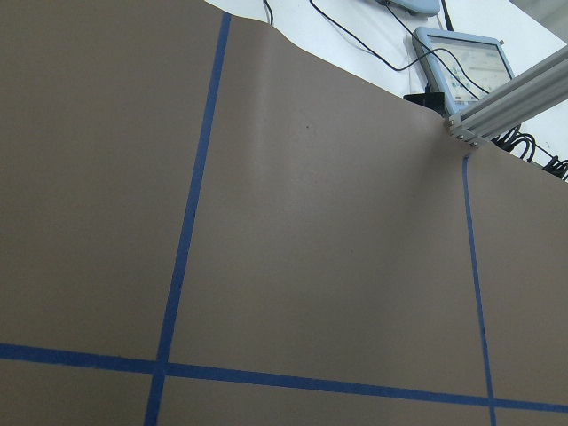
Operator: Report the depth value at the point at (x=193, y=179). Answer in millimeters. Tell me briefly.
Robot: The distance between the lens and the point at (x=193, y=179) is 397mm.
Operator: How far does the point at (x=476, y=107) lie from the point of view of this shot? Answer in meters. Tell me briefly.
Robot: The estimated depth of the point at (x=476, y=107) from the camera is 0.593m.
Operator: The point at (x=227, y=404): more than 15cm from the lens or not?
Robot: Yes.
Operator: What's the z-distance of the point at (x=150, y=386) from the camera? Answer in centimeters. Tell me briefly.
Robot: The distance from the camera to the point at (x=150, y=386) is 32.1cm.
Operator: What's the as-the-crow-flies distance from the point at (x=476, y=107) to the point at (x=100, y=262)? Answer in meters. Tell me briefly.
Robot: The estimated distance from the point at (x=100, y=262) to the point at (x=476, y=107) is 0.533m.
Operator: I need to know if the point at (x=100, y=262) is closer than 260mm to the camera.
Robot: No.
